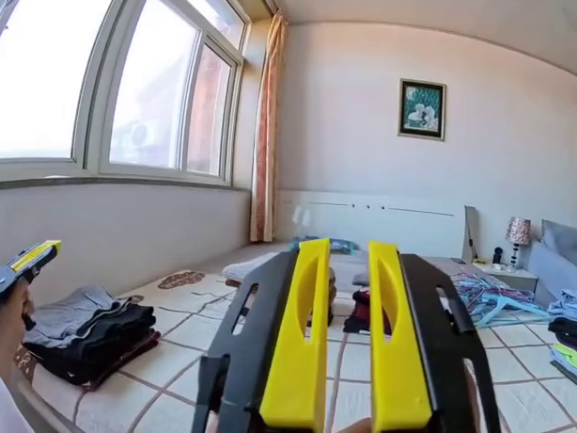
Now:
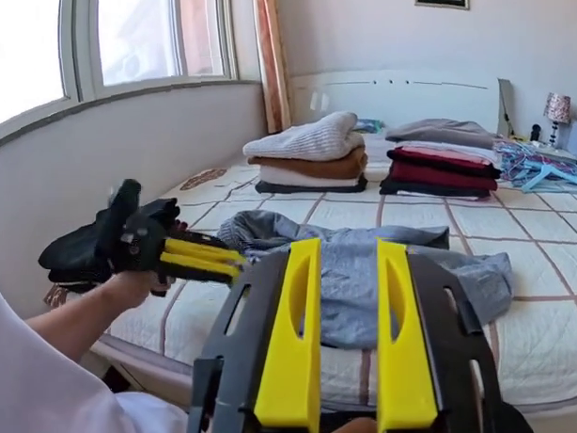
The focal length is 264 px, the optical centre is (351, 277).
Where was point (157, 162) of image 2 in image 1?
[141, 256]
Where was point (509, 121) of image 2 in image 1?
[473, 246]
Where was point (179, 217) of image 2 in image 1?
[154, 326]
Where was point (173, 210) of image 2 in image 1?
[148, 319]
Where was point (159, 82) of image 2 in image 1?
[158, 174]
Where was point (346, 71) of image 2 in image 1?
[329, 192]
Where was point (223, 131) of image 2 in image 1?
[207, 233]
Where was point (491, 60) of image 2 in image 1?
[460, 188]
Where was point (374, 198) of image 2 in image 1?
[338, 335]
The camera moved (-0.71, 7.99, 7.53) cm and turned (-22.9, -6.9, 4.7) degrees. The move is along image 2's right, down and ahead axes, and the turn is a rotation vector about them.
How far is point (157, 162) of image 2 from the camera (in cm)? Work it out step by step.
In image 1: (141, 256)
Lens distortion: too large to triangulate
Depth by eye ≈ 99.5 cm
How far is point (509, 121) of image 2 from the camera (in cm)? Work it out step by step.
In image 1: (473, 246)
Lens distortion: too large to triangulate
Depth by eye ≈ 180.5 cm
